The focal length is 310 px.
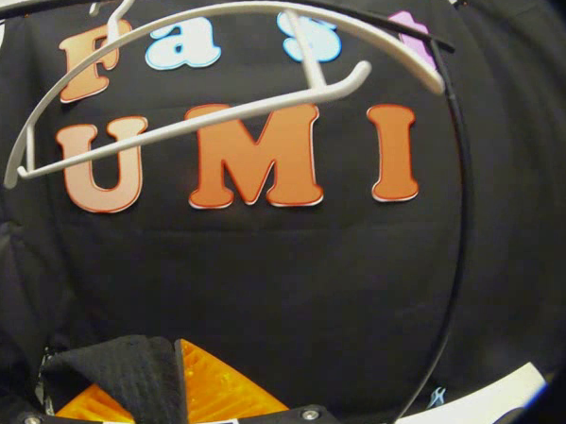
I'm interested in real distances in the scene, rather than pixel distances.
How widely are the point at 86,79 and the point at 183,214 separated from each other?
0.637m

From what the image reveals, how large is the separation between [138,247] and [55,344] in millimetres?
610

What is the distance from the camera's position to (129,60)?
2.594 feet

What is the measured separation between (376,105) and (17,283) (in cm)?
136.3

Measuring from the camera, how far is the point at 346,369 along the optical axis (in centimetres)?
86.8

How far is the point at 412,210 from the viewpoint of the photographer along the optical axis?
2.893ft

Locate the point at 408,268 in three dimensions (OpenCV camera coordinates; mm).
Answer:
(406, 192, 878)

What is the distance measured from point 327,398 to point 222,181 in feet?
2.930

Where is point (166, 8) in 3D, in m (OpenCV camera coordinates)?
(-0.320, -0.812, 0.779)

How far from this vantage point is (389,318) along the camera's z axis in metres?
0.874

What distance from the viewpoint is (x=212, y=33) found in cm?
81.7

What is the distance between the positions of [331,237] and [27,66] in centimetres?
123.6

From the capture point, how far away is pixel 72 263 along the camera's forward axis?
799 millimetres

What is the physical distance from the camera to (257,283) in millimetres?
825

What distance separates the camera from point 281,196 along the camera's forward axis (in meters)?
0.832

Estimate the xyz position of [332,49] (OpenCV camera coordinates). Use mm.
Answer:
(212, -573, 859)

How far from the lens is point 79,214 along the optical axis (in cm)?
79.2

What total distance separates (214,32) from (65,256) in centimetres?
100.3
